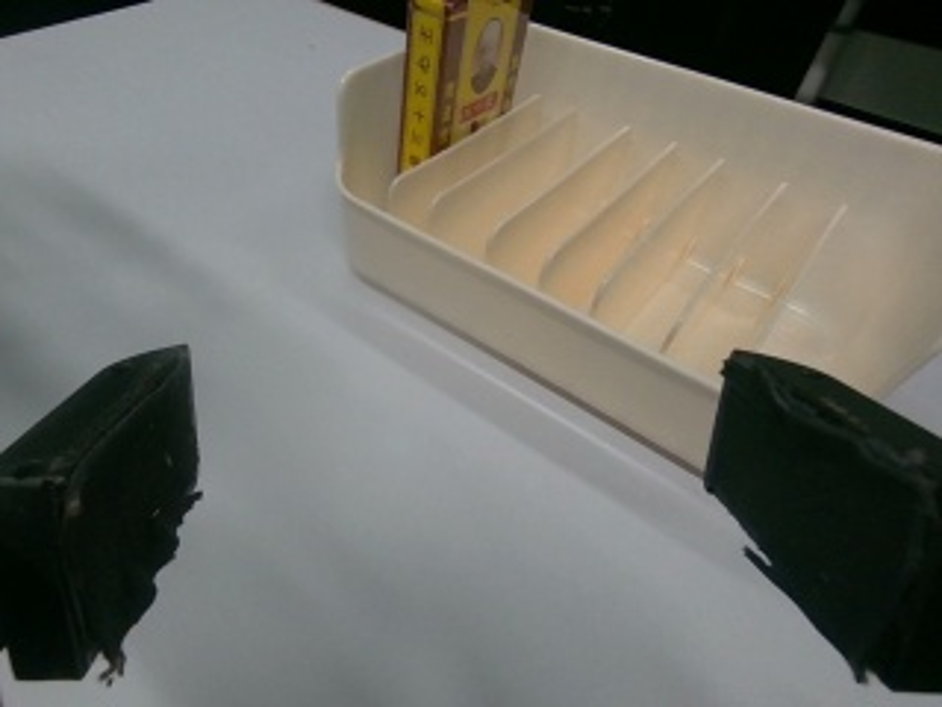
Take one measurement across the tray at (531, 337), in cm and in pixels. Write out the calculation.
Real size ~ 23.0 cm
Edge pixels: (338, 165), (941, 347)
Apparent size = sqrt((941 - 338)**2 + (347 - 165)**2) = 630 px
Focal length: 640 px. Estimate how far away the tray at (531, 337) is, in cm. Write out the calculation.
Depth = focal length * real size / apparent size = 640 * 23.0 / 630 = 23.4 cm
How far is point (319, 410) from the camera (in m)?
0.263
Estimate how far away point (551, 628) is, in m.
0.204
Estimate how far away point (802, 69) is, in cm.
152.7
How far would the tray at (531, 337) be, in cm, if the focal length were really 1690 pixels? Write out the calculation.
Depth = focal length * real size / apparent size = 1690 * 23.0 / 630 = 61.7 cm
